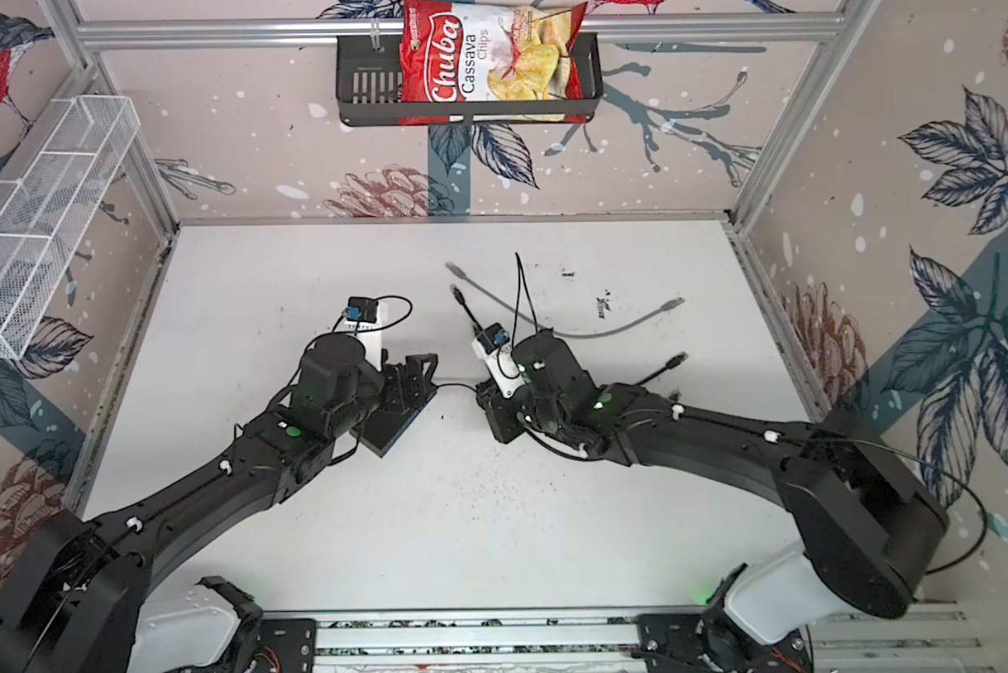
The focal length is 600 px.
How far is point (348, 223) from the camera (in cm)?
129.6
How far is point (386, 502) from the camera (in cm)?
87.2
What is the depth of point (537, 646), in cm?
76.1
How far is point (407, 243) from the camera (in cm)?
129.6
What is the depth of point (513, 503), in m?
0.867
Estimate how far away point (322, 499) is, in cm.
87.3
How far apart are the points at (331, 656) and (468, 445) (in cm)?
33.1
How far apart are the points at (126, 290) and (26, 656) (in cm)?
82.5
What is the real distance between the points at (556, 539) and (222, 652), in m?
0.449
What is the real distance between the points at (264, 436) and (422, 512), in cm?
34.5
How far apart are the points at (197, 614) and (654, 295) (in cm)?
88.8
